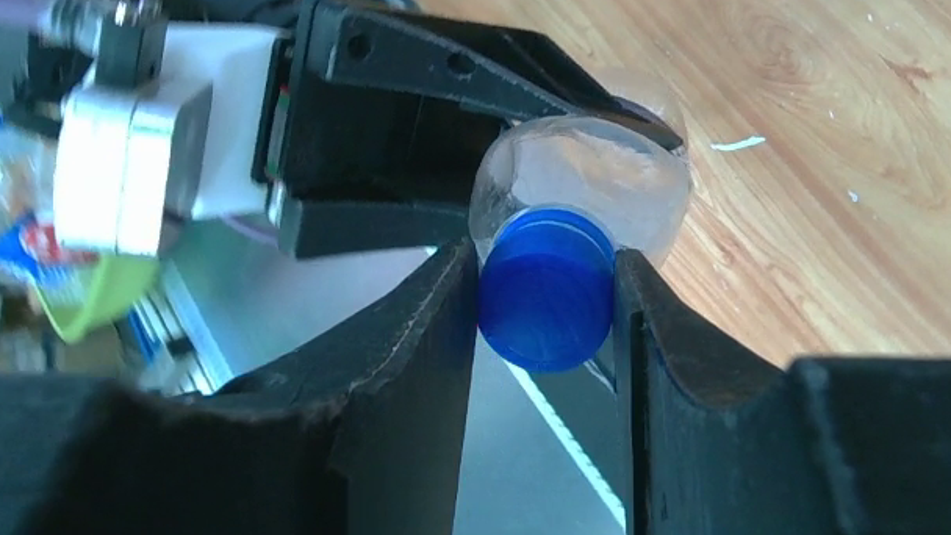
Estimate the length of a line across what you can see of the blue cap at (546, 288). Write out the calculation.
Actual span ~ 3.4 cm
Opposite edges: (544, 373), (549, 209)
Span in pixels = sqrt((549 - 544)**2 + (373 - 209)**2) = 164 px
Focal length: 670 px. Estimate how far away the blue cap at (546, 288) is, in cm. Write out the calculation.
Distance from the camera = focal length * actual span / span in pixels = 670 * 3.4 / 164 = 13.9 cm
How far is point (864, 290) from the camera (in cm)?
36.7
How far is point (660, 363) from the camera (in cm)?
8.0
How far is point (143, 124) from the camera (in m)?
0.16
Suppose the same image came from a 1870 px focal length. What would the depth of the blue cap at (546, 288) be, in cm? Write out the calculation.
Distance from the camera = focal length * actual span / span in pixels = 1870 * 3.4 / 164 = 38.8 cm
